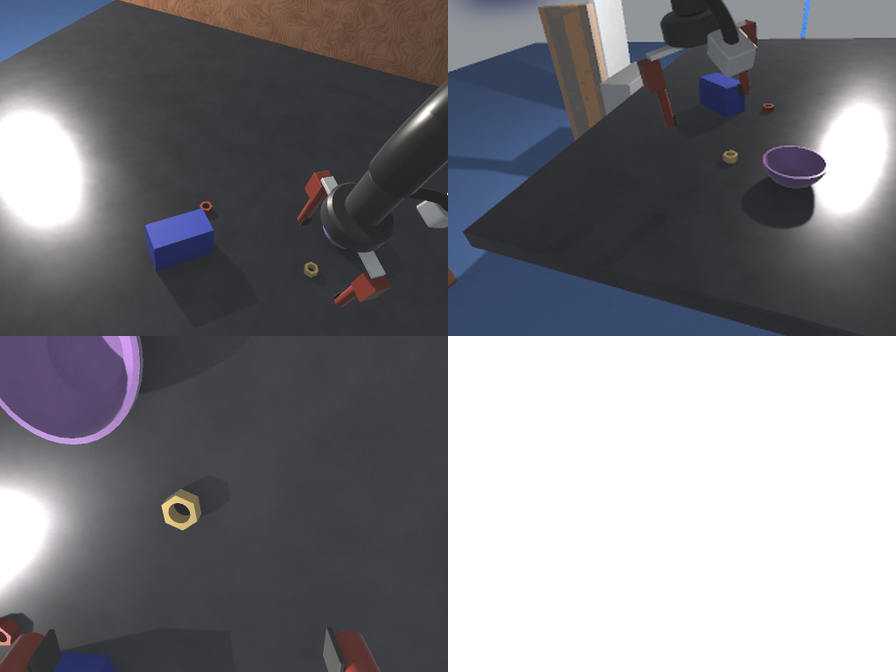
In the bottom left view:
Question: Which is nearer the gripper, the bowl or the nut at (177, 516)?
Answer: The nut

